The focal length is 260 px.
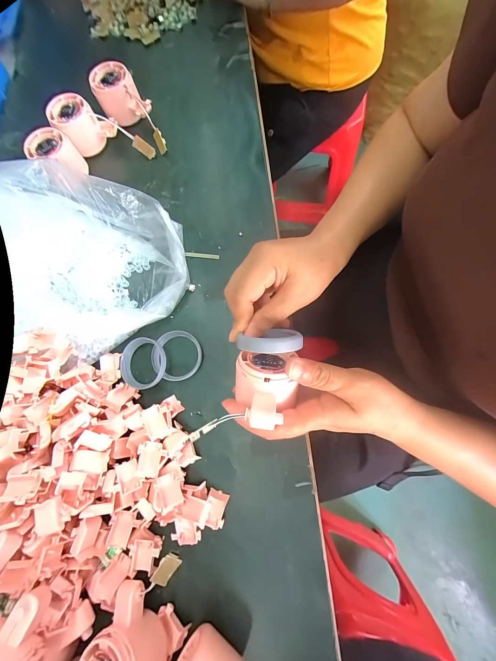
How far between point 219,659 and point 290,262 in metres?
0.349

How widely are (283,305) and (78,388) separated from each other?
230 millimetres

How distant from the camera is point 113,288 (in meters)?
0.338

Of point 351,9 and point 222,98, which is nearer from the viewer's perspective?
point 222,98

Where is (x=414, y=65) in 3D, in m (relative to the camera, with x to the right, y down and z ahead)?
(0.634, -1.011, 1.003)

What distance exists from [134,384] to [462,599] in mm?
1255

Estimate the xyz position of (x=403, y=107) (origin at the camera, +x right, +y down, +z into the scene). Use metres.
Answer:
(0.167, -0.239, 0.283)

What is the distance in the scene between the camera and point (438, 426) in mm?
228

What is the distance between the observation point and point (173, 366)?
1.037 feet

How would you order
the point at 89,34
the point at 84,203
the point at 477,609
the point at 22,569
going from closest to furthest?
the point at 22,569 → the point at 84,203 → the point at 89,34 → the point at 477,609

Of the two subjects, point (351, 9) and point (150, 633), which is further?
point (351, 9)

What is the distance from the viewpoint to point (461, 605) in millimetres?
835

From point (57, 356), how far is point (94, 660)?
268 mm

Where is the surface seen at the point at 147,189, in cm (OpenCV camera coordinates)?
(-14.6, -20.5, 38.2)

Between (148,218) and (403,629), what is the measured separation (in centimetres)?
85.7

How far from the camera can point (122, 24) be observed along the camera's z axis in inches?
17.86

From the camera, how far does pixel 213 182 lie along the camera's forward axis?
0.359 meters

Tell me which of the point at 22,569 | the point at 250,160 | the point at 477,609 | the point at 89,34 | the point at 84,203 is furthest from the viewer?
the point at 477,609

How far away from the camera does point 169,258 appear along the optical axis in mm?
333

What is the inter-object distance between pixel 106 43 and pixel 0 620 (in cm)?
77.2

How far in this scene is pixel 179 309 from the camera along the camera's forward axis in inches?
13.10

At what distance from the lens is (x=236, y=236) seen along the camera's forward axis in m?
0.350
